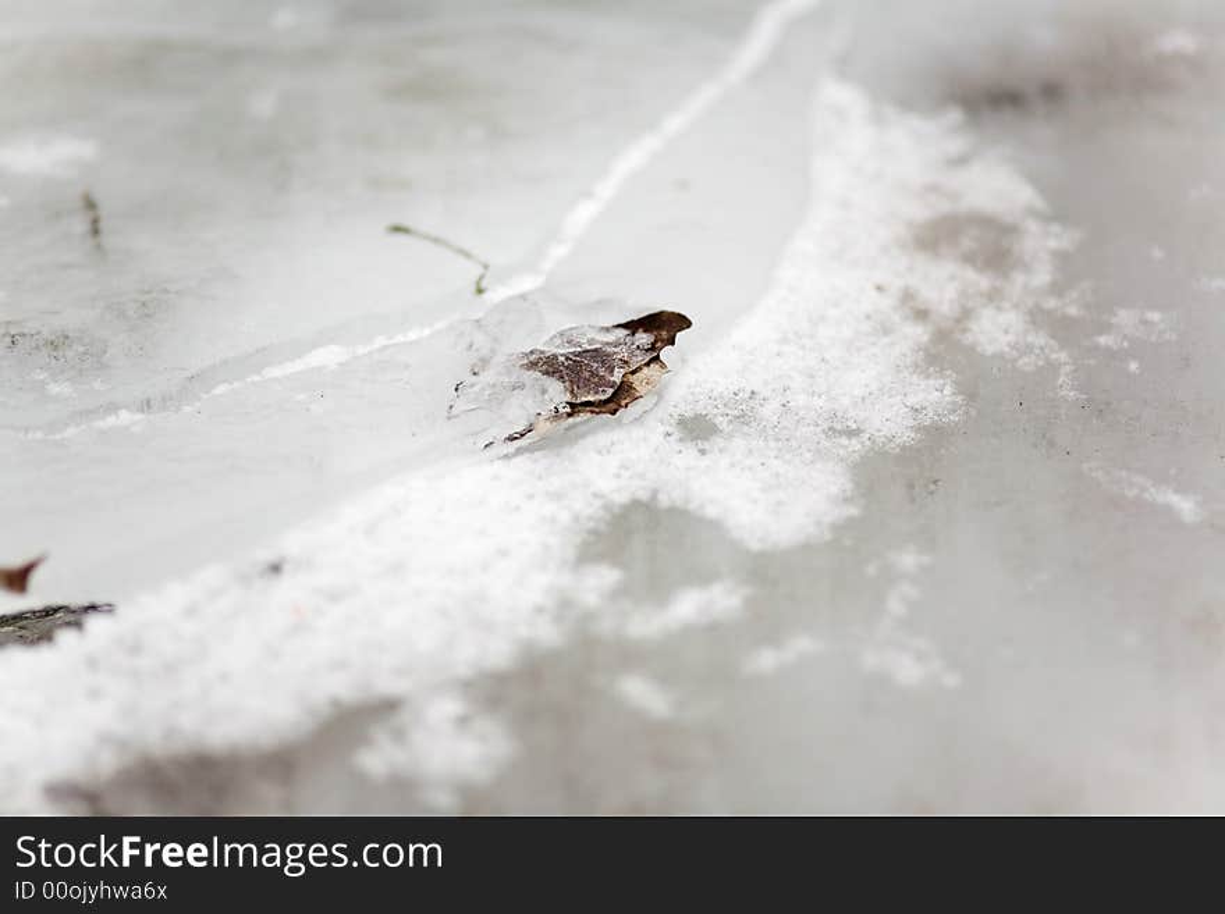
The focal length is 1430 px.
Range to the surface at (993, 578)? In centimetres, please. Digits only. Answer: 38.1
Estimate how far from the lens the dark leaf fragment near (602, 366) is. In centimetres, please. Digits only. Answer: 42.4
The surface at (1137, 760) or the small stick near (447, 246): which one is farther away from the camera? Answer: small stick near (447, 246)
